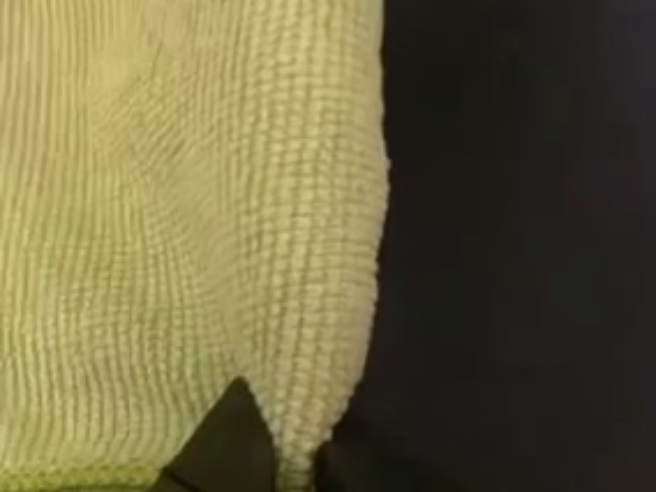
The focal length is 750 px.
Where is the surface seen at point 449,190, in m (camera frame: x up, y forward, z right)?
(0.010, 0.149, 0.022)

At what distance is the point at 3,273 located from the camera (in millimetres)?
119

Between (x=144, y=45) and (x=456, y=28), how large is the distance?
6.7 cm

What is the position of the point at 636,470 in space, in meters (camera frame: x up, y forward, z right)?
(-0.038, 0.133, 0.051)

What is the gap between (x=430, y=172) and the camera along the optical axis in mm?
150

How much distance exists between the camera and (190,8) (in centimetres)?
12.2

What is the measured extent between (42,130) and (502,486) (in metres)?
0.101

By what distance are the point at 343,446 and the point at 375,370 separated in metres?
0.052

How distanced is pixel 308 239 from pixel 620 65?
101mm

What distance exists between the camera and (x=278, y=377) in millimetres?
90

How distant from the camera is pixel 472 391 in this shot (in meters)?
0.134

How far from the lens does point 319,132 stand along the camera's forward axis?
9.8 cm

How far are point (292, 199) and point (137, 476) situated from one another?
0.047 metres

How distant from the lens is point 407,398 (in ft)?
0.432

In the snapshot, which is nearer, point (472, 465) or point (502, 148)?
point (472, 465)

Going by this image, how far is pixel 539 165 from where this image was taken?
154 mm

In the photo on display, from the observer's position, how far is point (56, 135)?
5.13 inches

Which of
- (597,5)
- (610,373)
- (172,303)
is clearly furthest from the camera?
(597,5)

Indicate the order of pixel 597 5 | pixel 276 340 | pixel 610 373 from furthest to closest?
pixel 597 5 → pixel 610 373 → pixel 276 340

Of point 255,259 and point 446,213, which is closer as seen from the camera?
point 255,259

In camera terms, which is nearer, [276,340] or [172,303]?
[276,340]

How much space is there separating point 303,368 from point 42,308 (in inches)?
2.04

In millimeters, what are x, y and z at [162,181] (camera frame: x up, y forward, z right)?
(11, 121, -27)
